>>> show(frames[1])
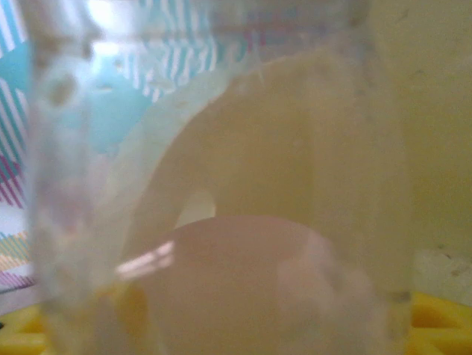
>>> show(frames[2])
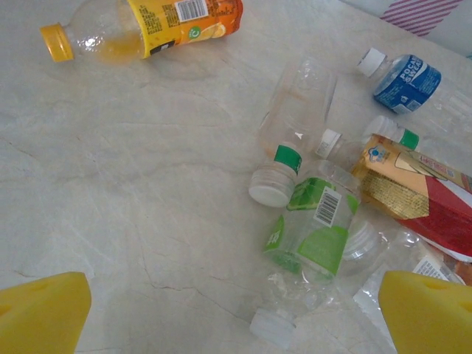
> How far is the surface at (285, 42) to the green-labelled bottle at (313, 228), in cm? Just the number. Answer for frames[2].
27.3
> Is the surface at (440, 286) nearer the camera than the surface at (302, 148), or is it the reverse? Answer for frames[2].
surface at (440, 286)
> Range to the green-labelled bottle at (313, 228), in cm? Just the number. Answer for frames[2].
23.5
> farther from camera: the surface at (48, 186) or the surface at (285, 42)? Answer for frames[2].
surface at (285, 42)
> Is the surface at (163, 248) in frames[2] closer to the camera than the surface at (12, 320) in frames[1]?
no
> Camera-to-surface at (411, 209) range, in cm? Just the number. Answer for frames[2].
27.0
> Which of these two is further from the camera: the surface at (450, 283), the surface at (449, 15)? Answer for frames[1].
surface at (450, 283)
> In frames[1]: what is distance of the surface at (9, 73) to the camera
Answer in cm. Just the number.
19.8
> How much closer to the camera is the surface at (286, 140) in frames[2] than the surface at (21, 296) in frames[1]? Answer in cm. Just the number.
33.2
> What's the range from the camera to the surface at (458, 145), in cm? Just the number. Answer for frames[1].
20.1
